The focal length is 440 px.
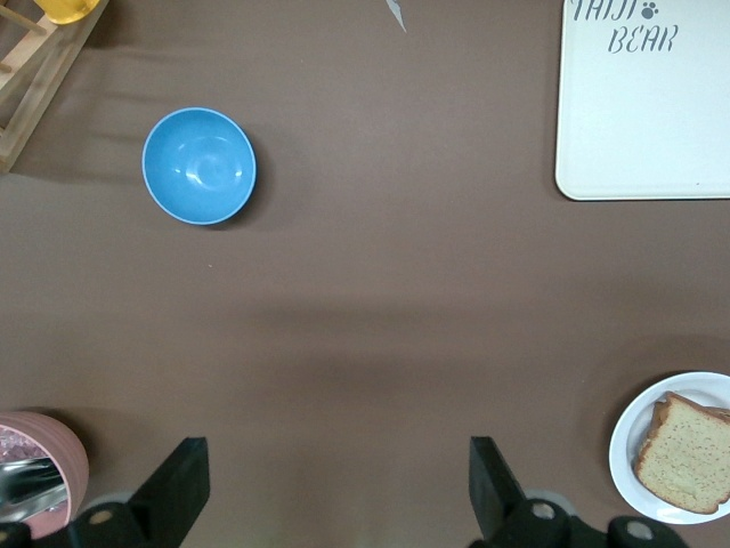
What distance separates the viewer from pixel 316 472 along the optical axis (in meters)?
0.631

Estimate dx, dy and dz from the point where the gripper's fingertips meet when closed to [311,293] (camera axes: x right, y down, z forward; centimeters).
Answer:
(-6.5, -4.2, 42.7)

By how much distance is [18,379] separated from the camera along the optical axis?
61.5 centimetres

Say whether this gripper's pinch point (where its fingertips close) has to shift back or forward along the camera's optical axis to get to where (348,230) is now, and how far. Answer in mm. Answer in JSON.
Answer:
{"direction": "forward", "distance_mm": 414}

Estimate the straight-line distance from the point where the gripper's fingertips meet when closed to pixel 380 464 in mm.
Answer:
506

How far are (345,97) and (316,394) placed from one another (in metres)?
0.394

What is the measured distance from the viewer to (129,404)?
62.0cm

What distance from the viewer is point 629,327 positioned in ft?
1.952

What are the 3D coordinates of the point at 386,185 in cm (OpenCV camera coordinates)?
(2.2, -12.0, 56.8)

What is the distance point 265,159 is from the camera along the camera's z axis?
22.22 inches

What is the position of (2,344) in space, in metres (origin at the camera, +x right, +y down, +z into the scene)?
(-0.507, 0.090, 0.607)

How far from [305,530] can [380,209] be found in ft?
1.567

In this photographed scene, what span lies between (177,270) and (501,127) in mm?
461

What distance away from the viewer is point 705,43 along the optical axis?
53.6 centimetres

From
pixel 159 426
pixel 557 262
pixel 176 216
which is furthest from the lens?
pixel 159 426

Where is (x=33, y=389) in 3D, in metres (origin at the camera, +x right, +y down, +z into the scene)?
(-0.473, 0.156, 0.617)

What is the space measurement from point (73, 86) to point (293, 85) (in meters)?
0.279

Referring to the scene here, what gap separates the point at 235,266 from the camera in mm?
587

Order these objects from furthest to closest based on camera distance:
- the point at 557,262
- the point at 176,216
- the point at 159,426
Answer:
the point at 159,426 > the point at 557,262 > the point at 176,216

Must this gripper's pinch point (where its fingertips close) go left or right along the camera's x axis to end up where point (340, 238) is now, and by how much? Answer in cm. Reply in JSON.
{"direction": "left", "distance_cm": 2.7}

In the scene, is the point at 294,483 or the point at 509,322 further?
the point at 294,483

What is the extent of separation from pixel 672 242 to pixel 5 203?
880mm

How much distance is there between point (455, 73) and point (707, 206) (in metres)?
0.369

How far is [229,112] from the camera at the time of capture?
556 millimetres

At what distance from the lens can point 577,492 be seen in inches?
24.96

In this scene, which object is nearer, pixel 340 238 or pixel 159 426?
pixel 340 238

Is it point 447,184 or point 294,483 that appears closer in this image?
point 447,184
